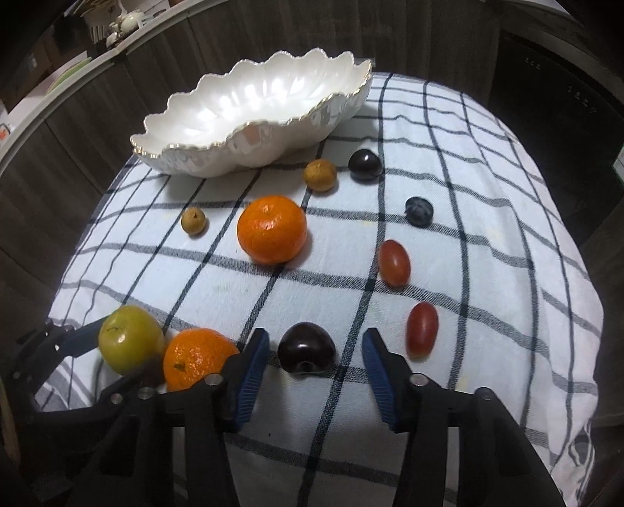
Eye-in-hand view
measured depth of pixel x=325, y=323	5.3 inches
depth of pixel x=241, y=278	6.2 inches
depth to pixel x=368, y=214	6.6 inches
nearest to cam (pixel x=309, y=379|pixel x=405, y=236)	pixel x=309, y=379
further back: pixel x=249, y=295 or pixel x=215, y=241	pixel x=215, y=241
